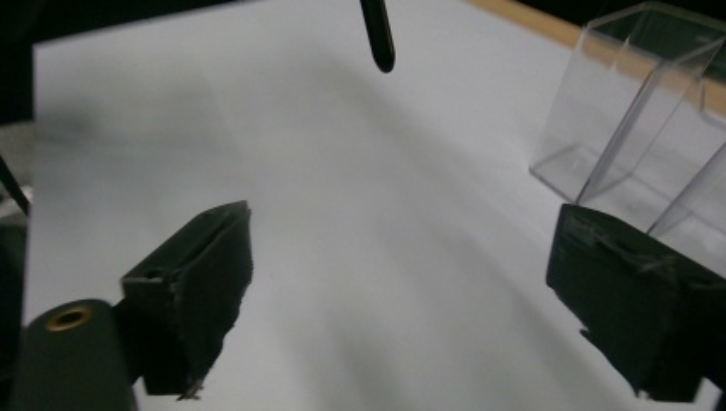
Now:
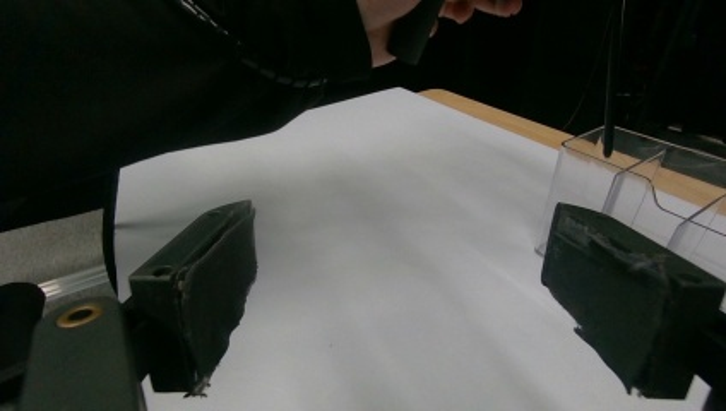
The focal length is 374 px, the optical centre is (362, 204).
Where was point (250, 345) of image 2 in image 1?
hidden
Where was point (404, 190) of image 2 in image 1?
[384, 94]
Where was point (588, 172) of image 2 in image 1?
[611, 69]
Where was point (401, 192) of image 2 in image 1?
[380, 96]
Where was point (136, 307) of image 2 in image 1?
on the gripper
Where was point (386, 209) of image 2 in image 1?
[359, 116]
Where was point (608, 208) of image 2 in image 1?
[630, 119]
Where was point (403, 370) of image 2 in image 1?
[357, 306]
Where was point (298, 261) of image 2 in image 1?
[250, 175]
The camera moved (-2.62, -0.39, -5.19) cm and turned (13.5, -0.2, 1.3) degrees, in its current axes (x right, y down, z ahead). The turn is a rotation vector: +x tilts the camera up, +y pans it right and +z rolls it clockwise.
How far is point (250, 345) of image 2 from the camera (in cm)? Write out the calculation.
In image 1: hidden, so can't triangulate
Depth: about 26.2 cm
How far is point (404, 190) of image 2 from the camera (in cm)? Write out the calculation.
In image 1: (384, 94)
Lens distortion: small
Corrected for the turn = (384, 94) rotated by (-13.5, 0.2, -1.3) degrees = (383, 185)
Parallax in x = 383 - 404 = -21 px
Pixels from centre = 383 - 362 = 21 px
Depth = (focal length * move right - pixels from centre * move ahead) / parallax = (374 * (-2.62) - 21 * (-5.19)) / (-21) = (-979.88 - (-108.99)) / (-21) = -870.89 / (-21) = 41.5 cm
